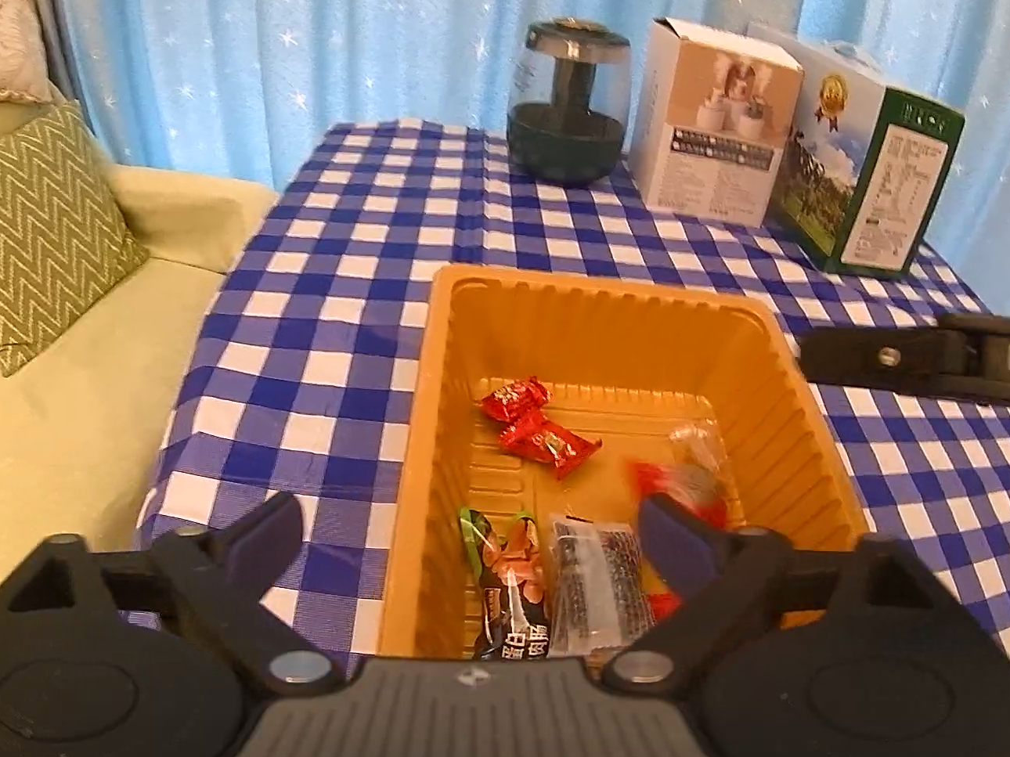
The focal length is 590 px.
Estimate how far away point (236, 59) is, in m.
0.897
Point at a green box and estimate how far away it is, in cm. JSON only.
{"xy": [868, 156], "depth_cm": 41.4}
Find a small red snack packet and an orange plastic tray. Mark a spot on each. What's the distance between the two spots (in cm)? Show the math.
Small red snack packet: pixel (511, 401), depth: about 32.6 cm
Orange plastic tray: pixel (629, 358), depth: about 35.2 cm
Gap in the image plane: about 7.8 cm
Depth gap = 35.2 - 32.6 = 2.6 cm
Total distance = sqrt(gap in the image plane^2 + depth gap^2) = sqrt(7.8^2 + 2.6^2) = 8.2 cm
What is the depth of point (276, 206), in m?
0.503
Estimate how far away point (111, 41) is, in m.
0.891
